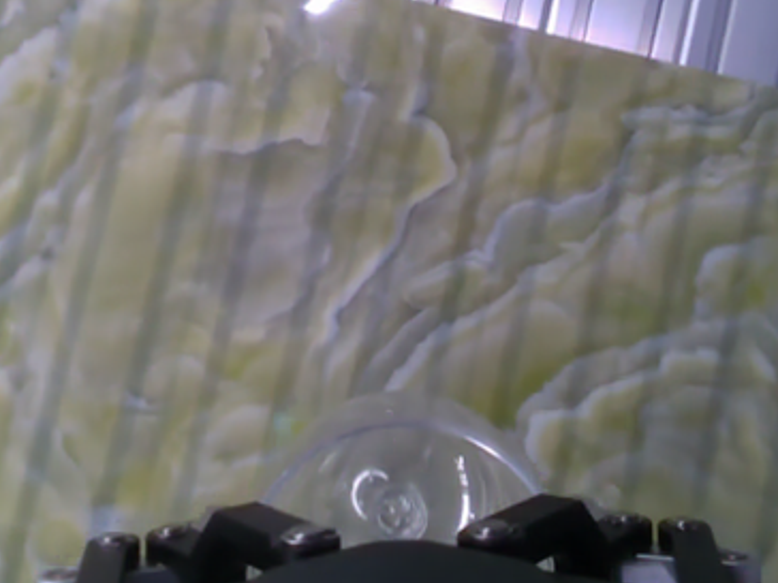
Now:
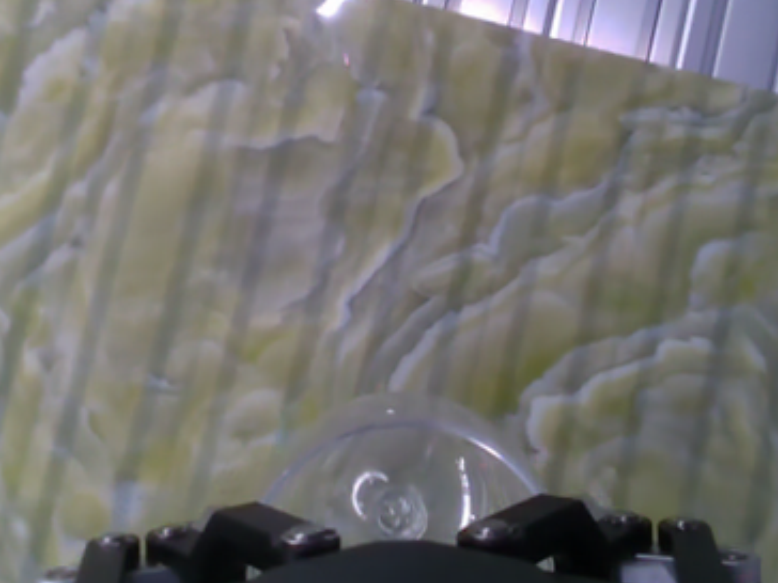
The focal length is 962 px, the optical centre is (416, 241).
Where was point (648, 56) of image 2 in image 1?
[650, 52]
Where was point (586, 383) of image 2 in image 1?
[587, 396]
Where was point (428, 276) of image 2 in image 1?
[420, 286]
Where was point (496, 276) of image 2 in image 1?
[493, 285]
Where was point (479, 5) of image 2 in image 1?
[472, 0]
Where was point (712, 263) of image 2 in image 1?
[719, 269]
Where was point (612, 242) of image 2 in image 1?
[613, 248]
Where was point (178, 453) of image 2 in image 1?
[158, 476]
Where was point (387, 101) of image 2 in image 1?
[376, 102]
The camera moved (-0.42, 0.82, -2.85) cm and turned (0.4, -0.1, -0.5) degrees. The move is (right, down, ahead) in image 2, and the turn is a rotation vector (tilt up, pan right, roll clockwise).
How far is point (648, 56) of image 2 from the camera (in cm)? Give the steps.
Same point in image 1: (650, 52)
Lens distortion: small
With the camera's turn undone = (650, 52) rotated by (-0.4, 0.1, 0.5) degrees = (653, 61)
Shift in x = 653 − 648 = 5 px, too small to triangulate
Depth by eye ≈ 58.7 cm
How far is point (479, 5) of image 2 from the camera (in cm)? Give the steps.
Same point in image 1: (472, 0)
Lens distortion: small
With the camera's turn undone = (472, 0) rotated by (-0.4, 0.1, 0.5) degrees = (476, 8)
Shift in x = 476 − 479 = -3 px, too small to triangulate
Depth by eye ≈ 58.1 cm
